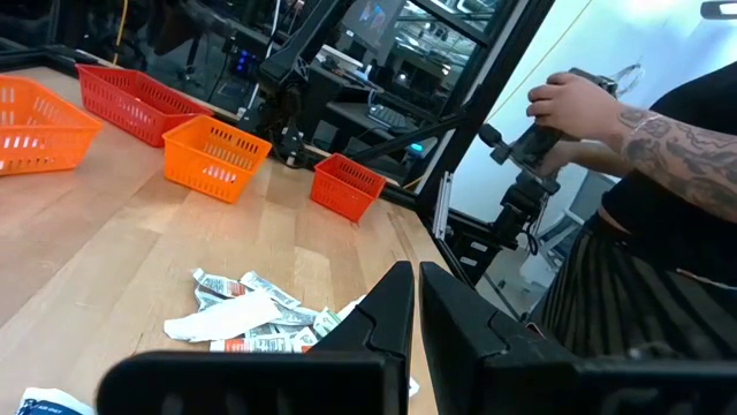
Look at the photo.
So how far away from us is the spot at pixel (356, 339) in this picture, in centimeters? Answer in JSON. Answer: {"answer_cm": 6.2}
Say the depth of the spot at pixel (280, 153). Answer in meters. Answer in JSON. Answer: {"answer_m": 0.733}
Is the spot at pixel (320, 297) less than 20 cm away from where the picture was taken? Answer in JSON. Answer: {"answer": false}
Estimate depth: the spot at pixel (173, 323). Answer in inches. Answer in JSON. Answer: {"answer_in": 11.2}
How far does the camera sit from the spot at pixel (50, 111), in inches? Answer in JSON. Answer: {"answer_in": 16.1}
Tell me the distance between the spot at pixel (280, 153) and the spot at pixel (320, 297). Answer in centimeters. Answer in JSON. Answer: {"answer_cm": 40.7}
